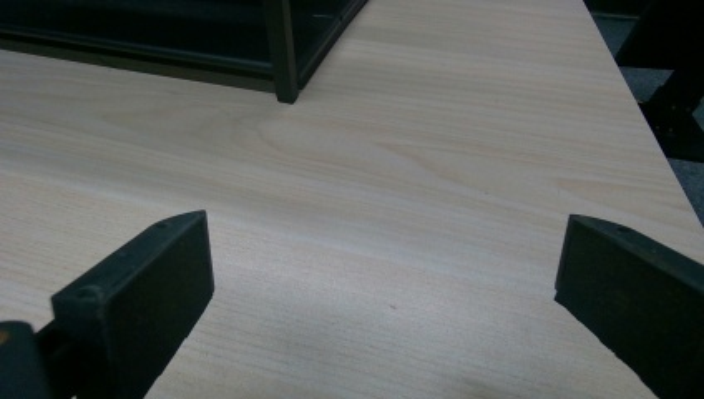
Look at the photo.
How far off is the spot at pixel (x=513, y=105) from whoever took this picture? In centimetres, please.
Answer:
21.0 cm
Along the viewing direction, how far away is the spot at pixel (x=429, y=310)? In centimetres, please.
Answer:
12.1 cm
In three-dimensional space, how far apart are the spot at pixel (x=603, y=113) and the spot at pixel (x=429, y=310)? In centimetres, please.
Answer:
17.0 cm
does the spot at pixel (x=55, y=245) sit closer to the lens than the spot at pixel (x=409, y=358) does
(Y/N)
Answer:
N
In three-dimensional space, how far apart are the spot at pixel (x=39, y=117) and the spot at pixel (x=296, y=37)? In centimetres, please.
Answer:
15.1 cm
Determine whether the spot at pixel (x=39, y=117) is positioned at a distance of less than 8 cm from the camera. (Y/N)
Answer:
N
